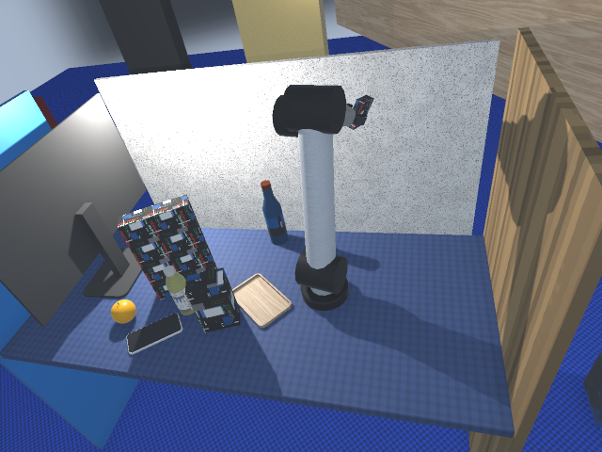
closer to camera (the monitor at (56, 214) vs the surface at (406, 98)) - The monitor at (56, 214)
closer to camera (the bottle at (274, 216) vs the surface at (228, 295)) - The surface at (228, 295)
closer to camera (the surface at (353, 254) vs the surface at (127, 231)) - The surface at (127, 231)
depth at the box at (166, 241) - 1.138 m
